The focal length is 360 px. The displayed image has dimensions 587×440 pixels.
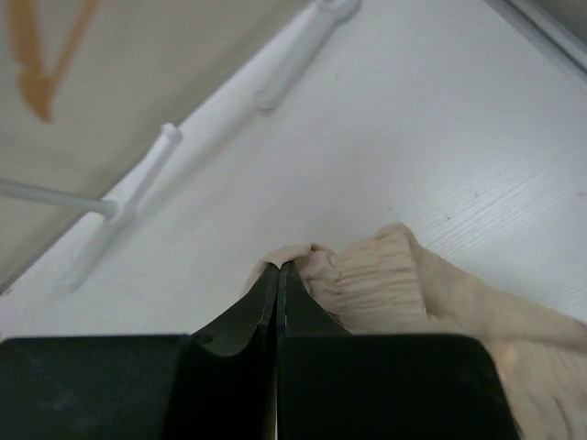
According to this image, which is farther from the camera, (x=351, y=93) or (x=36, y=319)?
(x=36, y=319)

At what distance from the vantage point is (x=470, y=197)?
39.5cm

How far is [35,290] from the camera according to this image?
75.9 centimetres

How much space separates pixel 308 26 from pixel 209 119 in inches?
8.44

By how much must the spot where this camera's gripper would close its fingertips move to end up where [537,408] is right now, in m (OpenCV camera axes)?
(0.179, 0.114, 0.108)

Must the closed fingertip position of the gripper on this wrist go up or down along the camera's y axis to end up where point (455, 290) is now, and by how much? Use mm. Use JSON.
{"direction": "down", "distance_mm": 31}

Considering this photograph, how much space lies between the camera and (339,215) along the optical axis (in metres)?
0.462

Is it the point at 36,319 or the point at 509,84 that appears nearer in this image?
the point at 509,84

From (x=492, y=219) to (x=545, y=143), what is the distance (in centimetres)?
9.4

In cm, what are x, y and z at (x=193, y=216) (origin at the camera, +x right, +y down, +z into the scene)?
(-16.2, -0.9, 58.0)

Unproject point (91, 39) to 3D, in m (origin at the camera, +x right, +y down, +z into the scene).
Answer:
(-0.267, -0.240, 0.469)

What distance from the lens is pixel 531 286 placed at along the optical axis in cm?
35.3

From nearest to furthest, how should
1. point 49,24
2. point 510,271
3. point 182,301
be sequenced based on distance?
1. point 510,271
2. point 49,24
3. point 182,301

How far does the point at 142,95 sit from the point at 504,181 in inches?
20.93

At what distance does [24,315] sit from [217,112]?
2.005 feet

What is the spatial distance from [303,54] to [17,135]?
44.3 centimetres

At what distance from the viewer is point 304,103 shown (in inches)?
20.46

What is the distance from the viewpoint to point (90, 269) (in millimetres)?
681

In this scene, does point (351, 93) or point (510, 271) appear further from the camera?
point (351, 93)

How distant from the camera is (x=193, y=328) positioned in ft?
1.775

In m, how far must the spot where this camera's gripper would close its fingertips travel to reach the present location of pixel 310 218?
0.334

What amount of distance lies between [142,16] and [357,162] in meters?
0.342

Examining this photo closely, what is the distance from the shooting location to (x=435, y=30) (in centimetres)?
44.9

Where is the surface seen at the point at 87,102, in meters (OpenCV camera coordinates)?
(-0.315, -0.183, 0.544)

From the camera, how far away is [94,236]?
664 millimetres

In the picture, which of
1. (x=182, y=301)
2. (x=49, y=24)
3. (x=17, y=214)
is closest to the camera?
(x=49, y=24)

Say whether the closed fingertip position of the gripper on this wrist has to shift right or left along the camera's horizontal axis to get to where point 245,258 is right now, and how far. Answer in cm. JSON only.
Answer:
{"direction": "left", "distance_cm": 6.6}
